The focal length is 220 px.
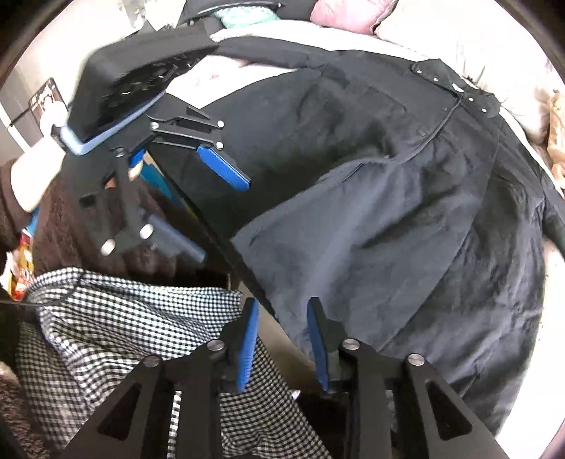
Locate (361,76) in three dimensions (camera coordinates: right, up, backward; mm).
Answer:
(164, 364, -341)

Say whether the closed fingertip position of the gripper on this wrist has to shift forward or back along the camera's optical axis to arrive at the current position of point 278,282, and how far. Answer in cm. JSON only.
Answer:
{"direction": "forward", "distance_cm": 5.9}

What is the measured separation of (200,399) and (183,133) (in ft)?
0.555

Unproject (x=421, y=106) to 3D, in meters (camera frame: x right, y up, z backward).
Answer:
(0.269, 0.277, -0.301)

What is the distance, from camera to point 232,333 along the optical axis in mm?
88

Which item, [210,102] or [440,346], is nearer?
[440,346]

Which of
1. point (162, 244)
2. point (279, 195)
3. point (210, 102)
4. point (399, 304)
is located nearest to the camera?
point (162, 244)

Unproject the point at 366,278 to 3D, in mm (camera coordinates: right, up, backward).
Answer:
(72, -28, -184)

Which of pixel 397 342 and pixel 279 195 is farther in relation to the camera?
pixel 279 195

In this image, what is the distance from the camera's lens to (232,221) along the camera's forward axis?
23.3cm

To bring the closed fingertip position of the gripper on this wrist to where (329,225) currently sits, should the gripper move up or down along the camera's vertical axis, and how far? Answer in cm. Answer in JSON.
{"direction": "up", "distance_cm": 5.6}

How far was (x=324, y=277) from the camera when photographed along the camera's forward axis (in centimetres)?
18.8

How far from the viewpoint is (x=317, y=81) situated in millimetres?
340

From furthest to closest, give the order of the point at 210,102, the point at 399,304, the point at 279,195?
the point at 210,102 > the point at 279,195 > the point at 399,304

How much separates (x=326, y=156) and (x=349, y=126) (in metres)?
0.076

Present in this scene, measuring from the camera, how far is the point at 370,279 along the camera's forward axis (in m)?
0.184

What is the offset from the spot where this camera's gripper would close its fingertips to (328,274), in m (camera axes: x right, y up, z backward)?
(0.038, 0.012, -0.060)

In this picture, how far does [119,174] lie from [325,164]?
21.9cm

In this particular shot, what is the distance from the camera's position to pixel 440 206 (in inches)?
7.77

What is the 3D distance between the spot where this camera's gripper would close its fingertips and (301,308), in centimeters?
5.8

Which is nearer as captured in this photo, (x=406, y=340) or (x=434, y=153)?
(x=406, y=340)

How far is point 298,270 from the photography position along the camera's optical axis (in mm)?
186

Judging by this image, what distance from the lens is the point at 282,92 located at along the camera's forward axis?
329 millimetres

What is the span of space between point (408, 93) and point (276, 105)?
282 millimetres

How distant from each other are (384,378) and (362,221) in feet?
0.510

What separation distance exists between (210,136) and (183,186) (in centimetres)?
12.1

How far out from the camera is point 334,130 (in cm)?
27.4
